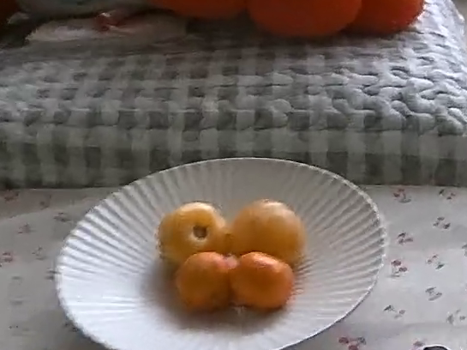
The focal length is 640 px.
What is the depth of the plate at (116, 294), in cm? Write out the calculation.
True size ≈ 21.3 cm
Edge pixels: (58, 294), (383, 229)
Size in the image = √((383 − 58)² + (294 − 229)²) = 331 px
Distance = focal length × true size / size in the image = 640 × 21.3 / 331 = 41.2 cm
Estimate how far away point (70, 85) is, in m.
0.608
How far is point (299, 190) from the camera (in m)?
0.468
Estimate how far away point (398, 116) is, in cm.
51.5
